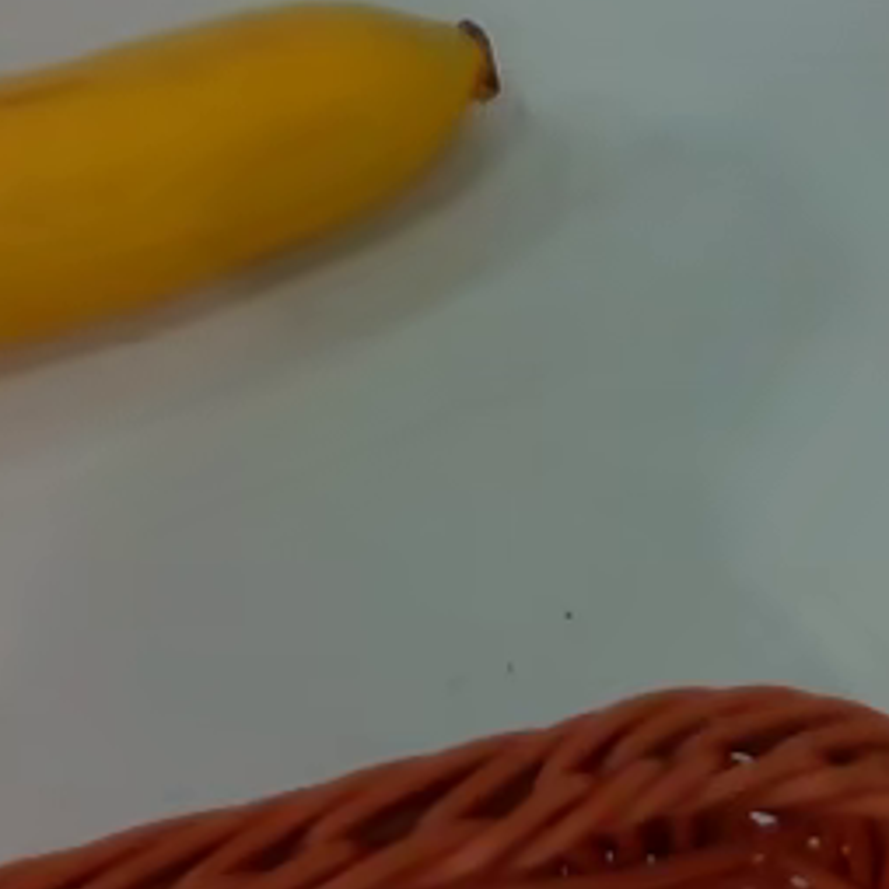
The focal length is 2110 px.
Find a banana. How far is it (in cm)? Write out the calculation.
Location: (8, 197)
Opposite edges: (14, 77), (60, 339)
Apparent size = √((60 - 14)² + (339 - 77)²) = 266 px
True size ≈ 4.0 cm
Distance = focal length · true size / apparent size = 2110 · 4.0 / 266 = 31.7 cm
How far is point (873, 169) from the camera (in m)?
0.376
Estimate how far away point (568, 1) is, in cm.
38.8
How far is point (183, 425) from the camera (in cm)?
33.3
